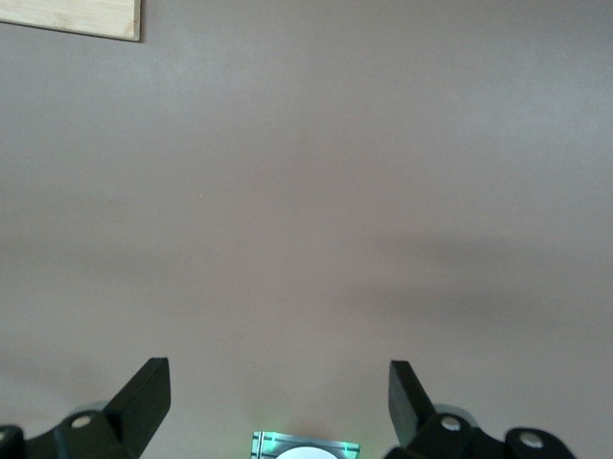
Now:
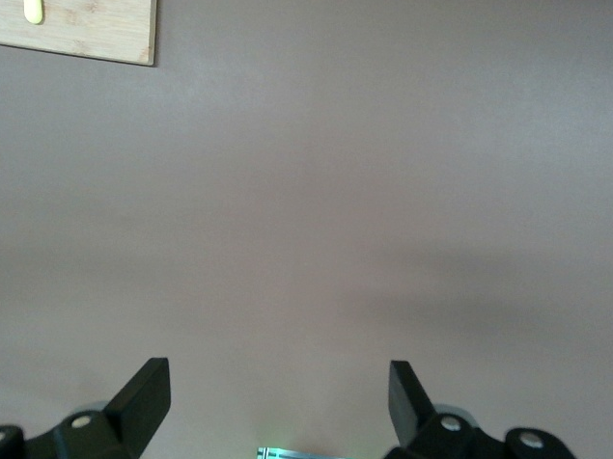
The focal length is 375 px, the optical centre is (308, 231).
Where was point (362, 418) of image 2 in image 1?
[358, 401]
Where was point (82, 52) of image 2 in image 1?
[63, 26]
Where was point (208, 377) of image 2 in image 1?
[201, 363]
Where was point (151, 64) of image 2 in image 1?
[136, 39]
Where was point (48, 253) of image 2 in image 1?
[35, 238]
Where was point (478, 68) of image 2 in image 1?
[476, 44]
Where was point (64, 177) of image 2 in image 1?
[49, 160]
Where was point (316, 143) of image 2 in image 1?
[309, 122]
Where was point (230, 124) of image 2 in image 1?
[220, 103]
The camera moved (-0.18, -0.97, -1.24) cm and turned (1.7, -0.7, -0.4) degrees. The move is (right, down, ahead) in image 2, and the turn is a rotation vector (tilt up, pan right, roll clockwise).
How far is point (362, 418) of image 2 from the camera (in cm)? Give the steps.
In image 1: (358, 401)
Lens distortion: small
Without the rotation = (358, 401) rotated by (-1.7, 0.7, 0.4) degrees = (362, 415)
Disparity in y = 415 − 418 = -3 px, too small to triangulate
Depth ≈ 64.5 cm
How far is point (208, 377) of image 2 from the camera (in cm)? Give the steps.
In image 1: (201, 363)
Lens distortion: small
Without the rotation = (201, 363) rotated by (-1.7, 0.7, 0.4) degrees = (204, 374)
Disparity in x = 204 − 208 = -4 px, too small to triangulate
Depth ≈ 64.3 cm
